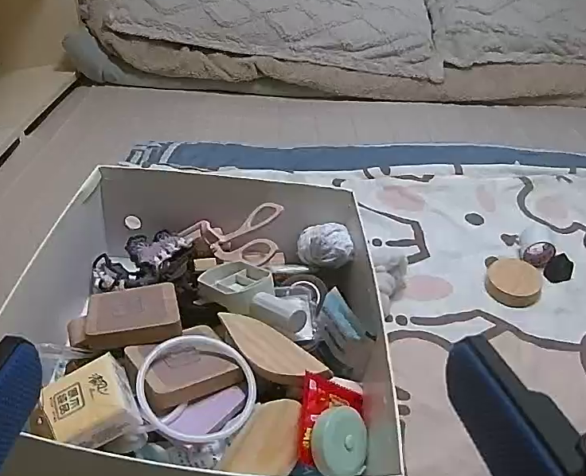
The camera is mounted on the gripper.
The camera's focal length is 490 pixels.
Out of point 131,306 and point 427,176, closest to the camera is point 131,306.
The distance from point 499,225 to point 427,176 is 12 cm.
Looking at point 33,372 and point 393,275, the camera sits closer to point 33,372.
The camera's distance to point 499,225 comes out to 59 cm.
Between point 474,370 and point 130,333, the lens is nearest to point 474,370.
